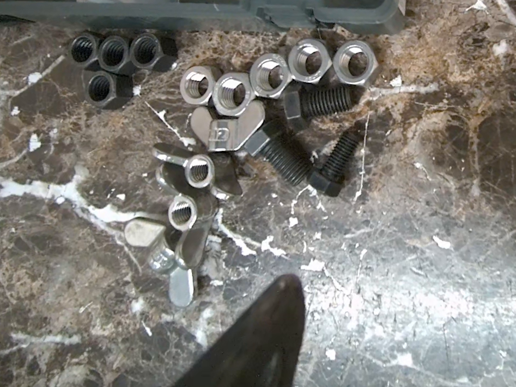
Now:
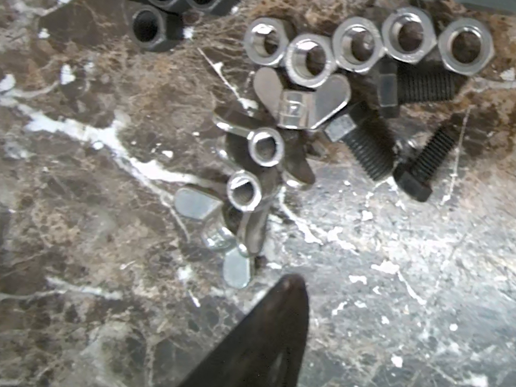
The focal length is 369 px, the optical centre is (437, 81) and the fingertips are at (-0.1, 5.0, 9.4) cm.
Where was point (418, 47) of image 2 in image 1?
[318, 69]
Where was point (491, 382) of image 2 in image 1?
[415, 358]
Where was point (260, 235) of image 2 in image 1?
[201, 255]
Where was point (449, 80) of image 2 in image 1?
[344, 91]
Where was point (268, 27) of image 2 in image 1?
[201, 74]
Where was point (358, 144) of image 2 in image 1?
[274, 155]
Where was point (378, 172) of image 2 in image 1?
[293, 177]
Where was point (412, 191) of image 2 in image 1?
[320, 187]
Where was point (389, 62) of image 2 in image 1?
[294, 84]
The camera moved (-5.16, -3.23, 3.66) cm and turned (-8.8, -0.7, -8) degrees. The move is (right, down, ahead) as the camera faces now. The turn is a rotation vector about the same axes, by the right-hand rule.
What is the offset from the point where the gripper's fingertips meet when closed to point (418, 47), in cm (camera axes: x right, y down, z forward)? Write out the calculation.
In image 1: (318, 69)
Lens distortion: small
Without the rotation = (318, 69) rotated by (8.8, 0.7, 8) degrees = (327, -5)
Disparity in x = 327 − 418 = -91 px
Pixels from centre = 327 − 437 = -110 px
Depth = (focal length × move right − pixels from centre × move ahead) / disparity = (369 × (-5.16) − (-110) × 3.66) / (-91) = (-1904.04 − (-402.6)) / (-91) = -1501.44 / (-91) = 16.5 cm
Right of the camera = (x − centre x) × depth / focal length = (418 − 437) × 16.5 / 369 = -0.8 cm
Down from the camera = (y − centre y) × depth / focal length = (47 − 81) × 16.5 / 369 = -1.5 cm
From the fingertips = (right, down, depth) − fingertips = (-0.8, -1.5, 16.5) − (-0.1, 5.0, 9.4) = (-0.7, -6.5, 7.1) cm
Between the fingers? no
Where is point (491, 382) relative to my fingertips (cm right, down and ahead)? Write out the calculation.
In image 1: (415, 358)
Lens distortion: small
Without the rotation = (415, 358) rotated by (8.8, 0.7, 8) degrees = (390, 273)
Disparity in y = 273 − 382 = -109 px
Pixels from centre = 273 − 81 = 192 px
Depth = (focal length × move down − pixels from centre × move ahead) / disparity = (369 × (-3.23) − 192 × 3.66) / (-109) = (-1191.87 − 702.72) / (-109) = -1894.59 / (-109) = 17.4 cm
Right of the camera ≈ 2.6 cm
Down from the camera ≈ 13.3 cm
From the fingertips = (right, down, depth) − fingertips = (2.6, 13.3, 17.4) − (-0.1, 5.0, 9.4) = (2.7, 8.3, 8.0) cm
Between the fingers? no
